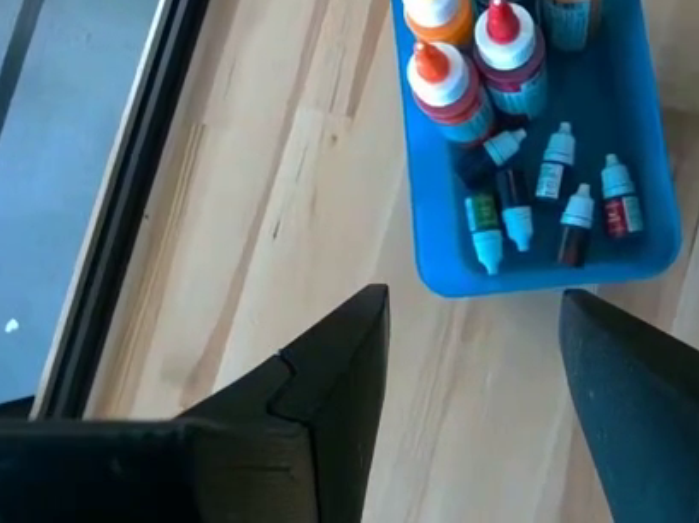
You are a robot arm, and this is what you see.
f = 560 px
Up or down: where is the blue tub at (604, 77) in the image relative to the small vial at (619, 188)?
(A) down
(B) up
(B) up
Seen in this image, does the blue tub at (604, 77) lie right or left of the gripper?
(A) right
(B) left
(A) right
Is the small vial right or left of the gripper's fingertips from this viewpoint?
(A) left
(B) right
(B) right
